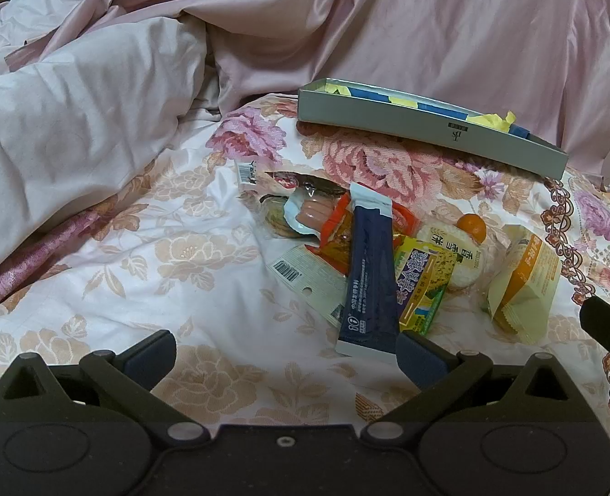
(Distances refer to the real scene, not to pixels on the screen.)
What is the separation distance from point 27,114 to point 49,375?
0.773 feet

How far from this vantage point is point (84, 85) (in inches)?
9.27

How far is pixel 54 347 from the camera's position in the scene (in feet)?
0.53

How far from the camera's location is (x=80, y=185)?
9.53 inches

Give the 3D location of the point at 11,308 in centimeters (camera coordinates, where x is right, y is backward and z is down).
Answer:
(-21.4, -17.7, 4.4)

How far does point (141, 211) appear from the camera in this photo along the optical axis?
0.31m

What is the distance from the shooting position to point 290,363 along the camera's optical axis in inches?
7.81

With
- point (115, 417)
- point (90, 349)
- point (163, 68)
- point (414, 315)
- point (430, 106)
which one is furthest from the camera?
point (430, 106)

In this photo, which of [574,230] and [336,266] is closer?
[336,266]

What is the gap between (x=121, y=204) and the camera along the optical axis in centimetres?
30.6

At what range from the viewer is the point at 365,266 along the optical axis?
24.5 centimetres

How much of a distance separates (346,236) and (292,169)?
150 mm

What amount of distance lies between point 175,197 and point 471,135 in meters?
0.33

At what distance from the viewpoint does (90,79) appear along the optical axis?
241 millimetres

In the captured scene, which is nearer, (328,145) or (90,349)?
(90,349)

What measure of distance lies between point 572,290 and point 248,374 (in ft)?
1.15

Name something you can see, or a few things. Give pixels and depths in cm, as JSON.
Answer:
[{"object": "yellow-and-orange wrapped cake", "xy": [522, 284], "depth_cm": 22.2}, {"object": "shallow grey box", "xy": [428, 131], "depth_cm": 34.0}, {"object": "pale pink duvet", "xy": [45, 156], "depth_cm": 20.8}, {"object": "sausage packet", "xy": [310, 213], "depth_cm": 30.7}, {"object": "dark blue stick pack", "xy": [367, 274], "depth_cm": 24.0}, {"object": "yellow-green packet", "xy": [421, 288], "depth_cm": 24.8}]

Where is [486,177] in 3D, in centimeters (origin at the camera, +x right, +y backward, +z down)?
(22.1, -36.5, -8.5)
